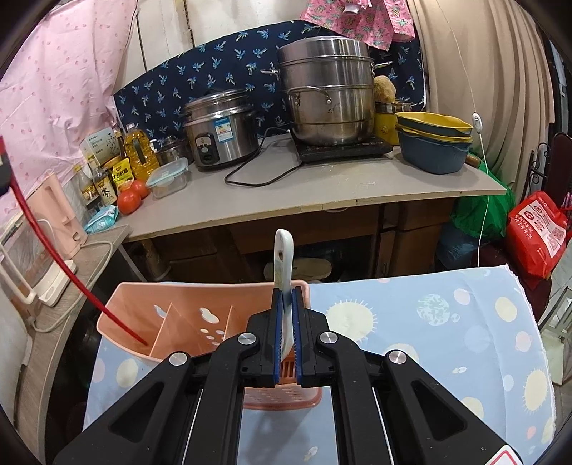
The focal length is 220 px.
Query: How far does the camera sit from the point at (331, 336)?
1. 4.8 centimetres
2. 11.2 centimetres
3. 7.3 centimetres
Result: 3. 7.3 centimetres
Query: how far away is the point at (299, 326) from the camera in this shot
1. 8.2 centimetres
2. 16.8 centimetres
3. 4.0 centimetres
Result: 1. 8.2 centimetres
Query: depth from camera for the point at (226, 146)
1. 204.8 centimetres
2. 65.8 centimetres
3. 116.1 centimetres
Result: 2. 65.8 centimetres
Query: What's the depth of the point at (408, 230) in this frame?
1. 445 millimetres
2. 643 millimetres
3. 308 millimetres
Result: 2. 643 millimetres
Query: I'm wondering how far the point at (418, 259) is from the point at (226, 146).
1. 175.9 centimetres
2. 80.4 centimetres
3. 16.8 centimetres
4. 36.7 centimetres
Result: 2. 80.4 centimetres
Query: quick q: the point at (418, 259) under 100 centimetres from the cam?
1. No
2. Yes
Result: 2. Yes
